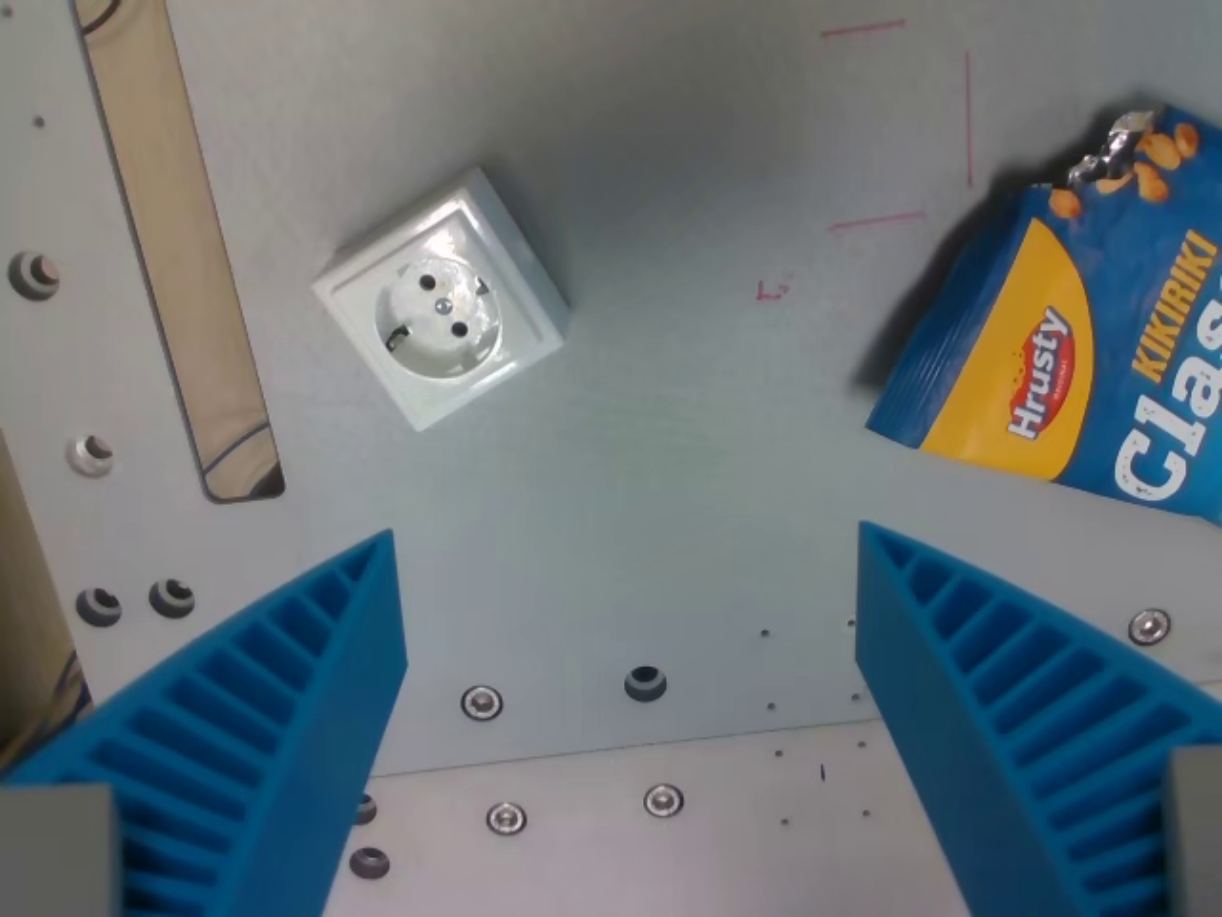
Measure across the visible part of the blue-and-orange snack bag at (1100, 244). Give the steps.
Actual size ≈ 13.0 cm
Opposite edges: (1042, 479), (1133, 112)
Apparent size = √((1133 − 1042)² + (479 − 112)²) = 378 px
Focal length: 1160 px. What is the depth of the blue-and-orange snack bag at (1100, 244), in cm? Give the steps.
Depth = focal length × actual size ÷ apparent size = 1160 × 13.0 ÷ 378 = 39.9 cm
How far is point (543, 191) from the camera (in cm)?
41.4
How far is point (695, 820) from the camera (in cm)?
53.2
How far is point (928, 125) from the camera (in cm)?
40.7
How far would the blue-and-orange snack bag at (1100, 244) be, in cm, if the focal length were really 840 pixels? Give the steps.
Depth = focal length × actual size ÷ apparent size = 840 × 13.0 ÷ 378 = 28.9 cm
